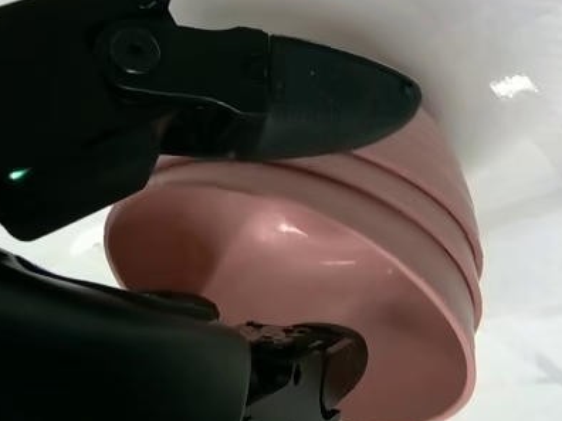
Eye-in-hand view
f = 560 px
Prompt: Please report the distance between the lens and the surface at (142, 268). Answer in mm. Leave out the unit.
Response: 207

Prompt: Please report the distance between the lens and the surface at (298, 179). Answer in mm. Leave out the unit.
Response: 134

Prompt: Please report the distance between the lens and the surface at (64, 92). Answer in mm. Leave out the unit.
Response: 78

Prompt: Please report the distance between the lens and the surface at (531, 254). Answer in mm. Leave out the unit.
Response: 277

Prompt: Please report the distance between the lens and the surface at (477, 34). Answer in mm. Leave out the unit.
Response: 183

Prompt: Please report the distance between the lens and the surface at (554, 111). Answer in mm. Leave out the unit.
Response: 201

